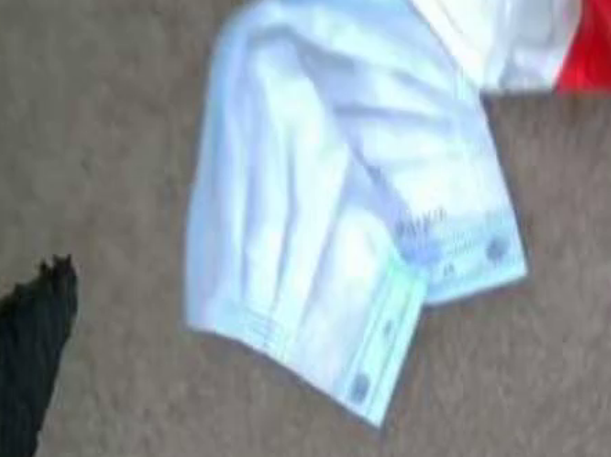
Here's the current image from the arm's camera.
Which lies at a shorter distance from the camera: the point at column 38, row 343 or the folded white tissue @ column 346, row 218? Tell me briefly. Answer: The point at column 38, row 343, I think.
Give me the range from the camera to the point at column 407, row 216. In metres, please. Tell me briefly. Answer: It's 0.224 meters away.
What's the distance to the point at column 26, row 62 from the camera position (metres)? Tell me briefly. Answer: Somewhere near 0.244 meters.
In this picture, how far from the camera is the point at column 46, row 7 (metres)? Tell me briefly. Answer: It's about 0.247 meters away.
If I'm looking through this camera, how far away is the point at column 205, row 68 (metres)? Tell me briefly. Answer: It's about 0.244 meters away.
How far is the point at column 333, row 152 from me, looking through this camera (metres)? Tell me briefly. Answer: About 0.222 meters.
